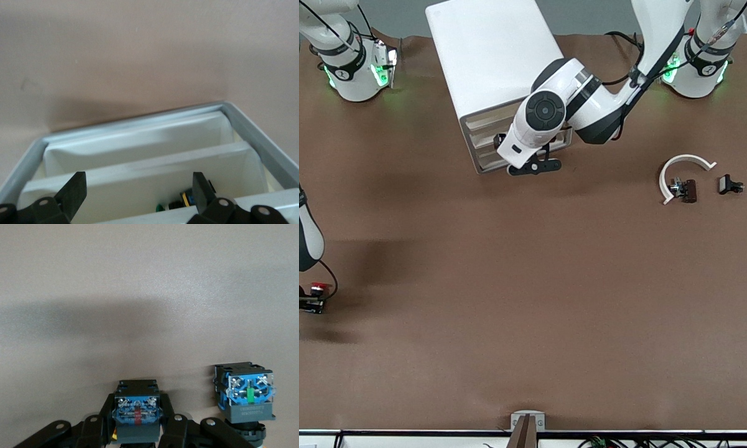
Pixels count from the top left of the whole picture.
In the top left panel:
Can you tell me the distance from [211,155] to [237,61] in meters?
0.127

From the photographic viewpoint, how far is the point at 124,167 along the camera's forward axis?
7.65 inches

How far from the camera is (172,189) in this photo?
0.723 feet

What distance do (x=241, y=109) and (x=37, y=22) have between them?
11.16 inches

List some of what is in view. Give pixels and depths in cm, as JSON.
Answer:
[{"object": "white drawer", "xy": [140, 177], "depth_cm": 19.9}]

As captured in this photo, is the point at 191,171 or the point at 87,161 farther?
the point at 87,161

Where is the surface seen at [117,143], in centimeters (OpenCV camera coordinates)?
(-4.8, 4.1, 25.7)

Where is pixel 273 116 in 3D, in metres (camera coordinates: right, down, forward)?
(0.194, 0.003, 0.284)

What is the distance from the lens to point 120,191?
8.34 inches

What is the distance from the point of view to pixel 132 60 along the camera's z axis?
22.0cm

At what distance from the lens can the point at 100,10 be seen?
0.190 metres

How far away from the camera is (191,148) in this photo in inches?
10.87

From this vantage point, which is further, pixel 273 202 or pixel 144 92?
pixel 144 92

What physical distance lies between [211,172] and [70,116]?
0.658ft

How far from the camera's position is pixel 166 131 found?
0.253 m

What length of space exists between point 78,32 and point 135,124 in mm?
131

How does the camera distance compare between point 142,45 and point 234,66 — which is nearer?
point 142,45

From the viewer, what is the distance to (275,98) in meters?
0.266
